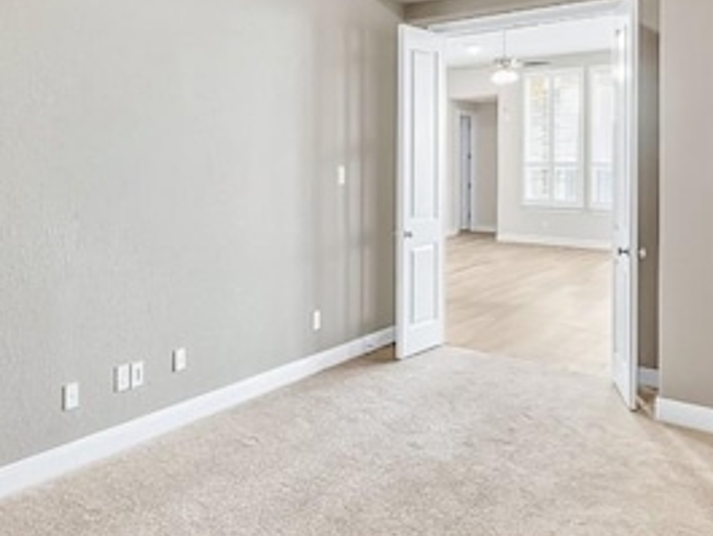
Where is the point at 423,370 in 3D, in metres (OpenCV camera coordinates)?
(0.37, 0.63, 4.92)

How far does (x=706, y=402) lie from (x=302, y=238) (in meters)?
2.26

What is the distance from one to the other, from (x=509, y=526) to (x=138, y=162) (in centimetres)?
217

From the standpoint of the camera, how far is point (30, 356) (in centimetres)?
279

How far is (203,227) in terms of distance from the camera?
3663 mm

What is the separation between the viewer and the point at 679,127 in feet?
13.4

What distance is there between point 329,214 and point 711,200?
206 cm

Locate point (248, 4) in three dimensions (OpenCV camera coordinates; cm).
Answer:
(-63, -154, 383)

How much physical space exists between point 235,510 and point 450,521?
827mm

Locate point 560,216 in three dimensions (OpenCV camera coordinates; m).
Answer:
(3.02, -0.91, 11.90)

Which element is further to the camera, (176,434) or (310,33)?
(310,33)

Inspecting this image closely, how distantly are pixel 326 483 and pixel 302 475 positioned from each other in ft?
0.39

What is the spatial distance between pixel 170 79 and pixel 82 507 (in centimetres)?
202

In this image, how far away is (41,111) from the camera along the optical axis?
2.69 meters

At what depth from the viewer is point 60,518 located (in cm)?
264

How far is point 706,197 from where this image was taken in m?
4.07

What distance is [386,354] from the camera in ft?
17.2

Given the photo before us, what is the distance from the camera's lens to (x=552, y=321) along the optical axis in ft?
21.6

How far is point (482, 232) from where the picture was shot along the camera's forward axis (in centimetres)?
1353

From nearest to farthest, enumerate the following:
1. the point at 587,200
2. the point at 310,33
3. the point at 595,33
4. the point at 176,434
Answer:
1. the point at 176,434
2. the point at 310,33
3. the point at 595,33
4. the point at 587,200

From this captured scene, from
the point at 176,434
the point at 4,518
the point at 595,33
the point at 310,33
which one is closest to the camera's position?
the point at 4,518

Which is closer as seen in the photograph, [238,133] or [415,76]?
[238,133]

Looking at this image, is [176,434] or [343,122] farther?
[343,122]
